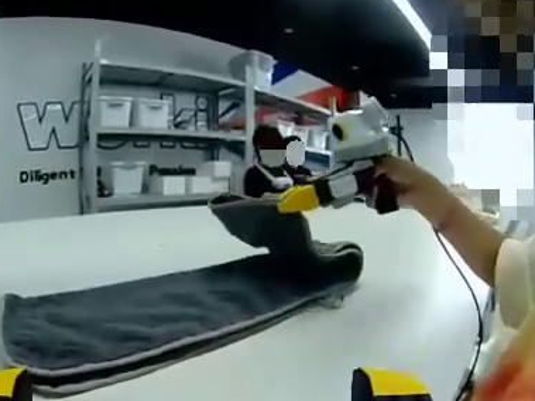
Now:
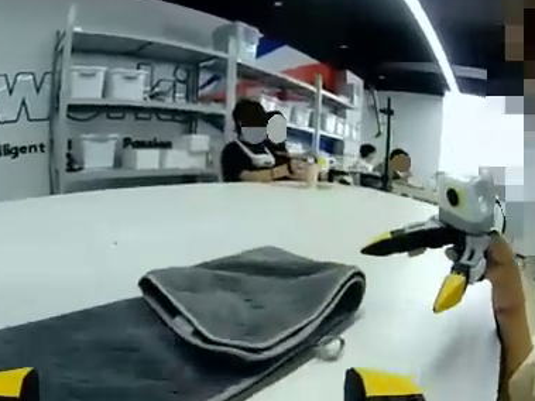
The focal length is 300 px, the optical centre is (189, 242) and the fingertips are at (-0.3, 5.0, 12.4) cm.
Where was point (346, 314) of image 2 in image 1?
[348, 282]
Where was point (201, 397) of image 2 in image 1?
[222, 324]
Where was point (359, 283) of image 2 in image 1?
[355, 254]
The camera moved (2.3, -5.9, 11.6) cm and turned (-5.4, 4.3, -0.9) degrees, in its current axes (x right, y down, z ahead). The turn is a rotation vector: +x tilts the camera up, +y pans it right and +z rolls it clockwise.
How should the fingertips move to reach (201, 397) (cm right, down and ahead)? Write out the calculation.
Match in image 1: (222, 324)
Lens distortion: too large to triangulate
Estimated depth: about 19.3 cm
Right of the camera: about 0.8 cm
Down from the camera: about 11.0 cm
From the fingertips = (right, down, depth) - fingertips = (0.8, 11.0, 19.3) - (-0.3, 5.0, 12.4) = (1.1, 6.0, 6.9) cm
Would the fingertips close on that exact spot? no
